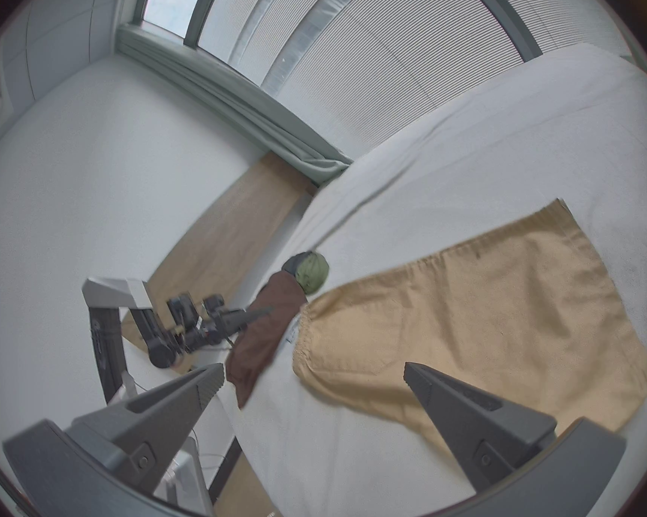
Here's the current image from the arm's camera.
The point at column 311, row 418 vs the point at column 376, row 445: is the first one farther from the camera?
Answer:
yes
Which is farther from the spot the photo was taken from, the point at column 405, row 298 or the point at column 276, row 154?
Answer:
the point at column 276, row 154
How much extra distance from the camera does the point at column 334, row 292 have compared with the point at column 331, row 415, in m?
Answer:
around 0.127 m
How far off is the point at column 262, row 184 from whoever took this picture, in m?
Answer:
around 1.209 m
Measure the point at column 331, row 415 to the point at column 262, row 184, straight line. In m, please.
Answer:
around 1.277 m
